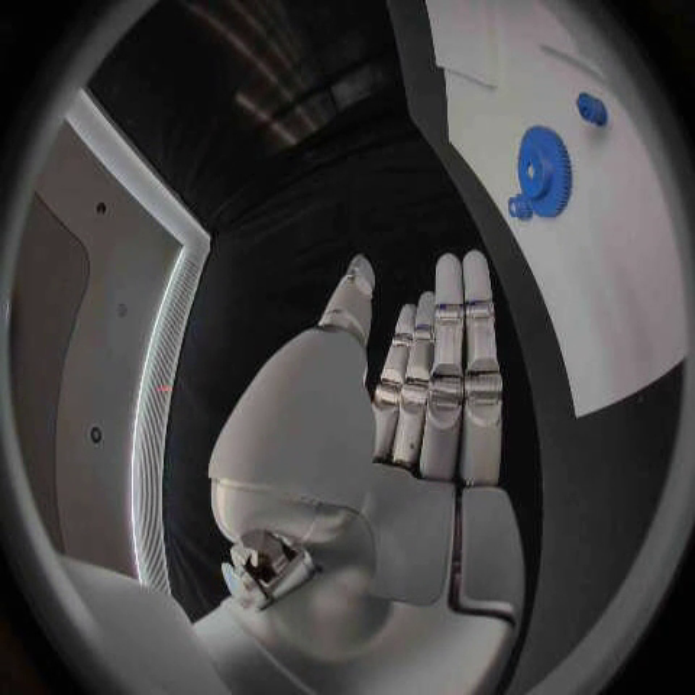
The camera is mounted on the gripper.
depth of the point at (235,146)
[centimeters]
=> Approximately 92.0 centimeters.
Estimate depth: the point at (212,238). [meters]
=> Its depth is about 1.617 meters.
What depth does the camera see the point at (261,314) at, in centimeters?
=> It's about 96.5 centimeters away.
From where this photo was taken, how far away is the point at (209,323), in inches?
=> The camera is 47.7 inches from the point at (209,323).
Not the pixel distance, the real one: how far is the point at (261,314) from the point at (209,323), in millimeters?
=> I'd say 608 millimeters.
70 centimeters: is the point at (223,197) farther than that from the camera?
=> yes
